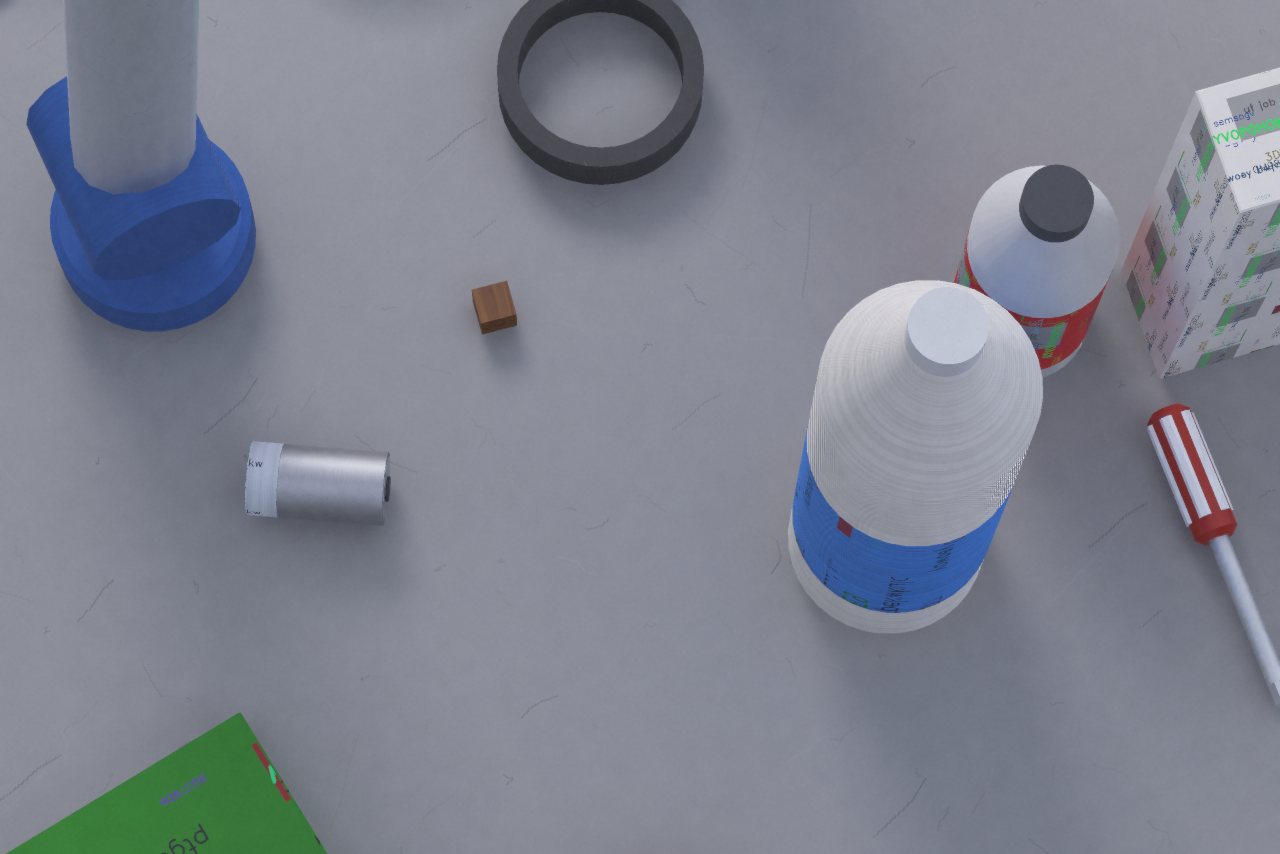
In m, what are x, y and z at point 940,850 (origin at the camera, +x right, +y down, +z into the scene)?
(0.131, 0.185, 1.676)

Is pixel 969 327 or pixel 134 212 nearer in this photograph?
pixel 969 327

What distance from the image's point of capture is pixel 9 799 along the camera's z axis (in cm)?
167.8

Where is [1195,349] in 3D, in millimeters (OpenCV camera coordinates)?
(247, -34, 1706)

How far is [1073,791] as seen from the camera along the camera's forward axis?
5.526 ft

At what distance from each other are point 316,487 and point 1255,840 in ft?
1.44

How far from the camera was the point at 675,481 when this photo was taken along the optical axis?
172.2 cm

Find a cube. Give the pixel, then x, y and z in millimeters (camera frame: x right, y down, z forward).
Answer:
(494,307), at (-66, -54, 1726)

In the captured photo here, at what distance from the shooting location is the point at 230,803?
1651 mm

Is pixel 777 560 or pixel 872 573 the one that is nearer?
pixel 872 573

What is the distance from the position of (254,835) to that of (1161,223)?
1.544ft

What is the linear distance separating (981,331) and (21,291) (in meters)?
0.52

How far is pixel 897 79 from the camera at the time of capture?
1777 millimetres

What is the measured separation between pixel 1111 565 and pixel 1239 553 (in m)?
0.06

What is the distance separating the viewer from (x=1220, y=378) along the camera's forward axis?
1738 mm

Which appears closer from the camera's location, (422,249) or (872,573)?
(872,573)

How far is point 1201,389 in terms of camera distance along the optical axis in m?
1.74

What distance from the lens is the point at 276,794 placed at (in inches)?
65.03
